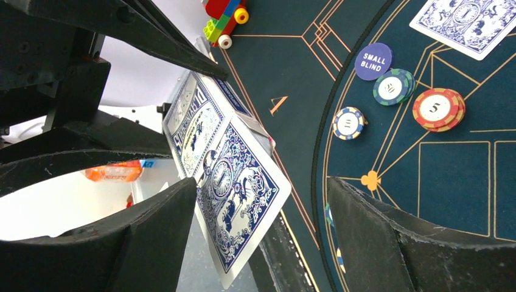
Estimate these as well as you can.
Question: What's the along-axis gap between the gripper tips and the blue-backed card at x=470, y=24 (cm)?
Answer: 19.0 centimetres

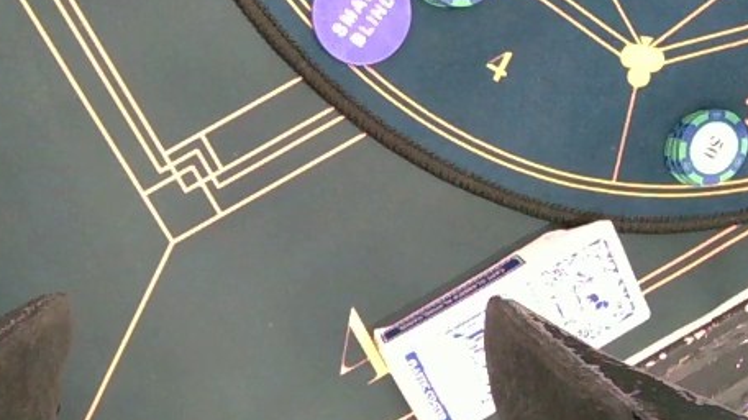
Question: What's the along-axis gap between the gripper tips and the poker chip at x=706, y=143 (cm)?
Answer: 18.0 centimetres

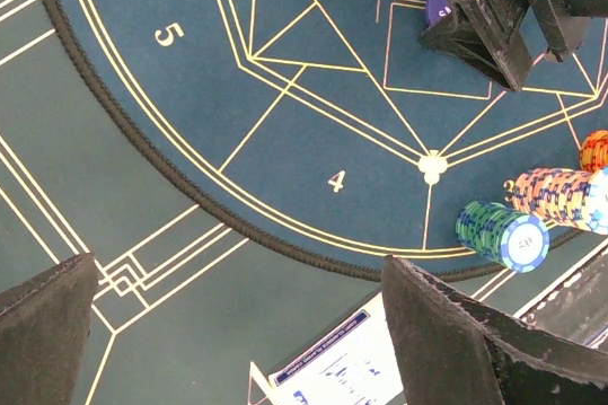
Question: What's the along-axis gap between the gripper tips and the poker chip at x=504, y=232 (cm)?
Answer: 11.1 centimetres

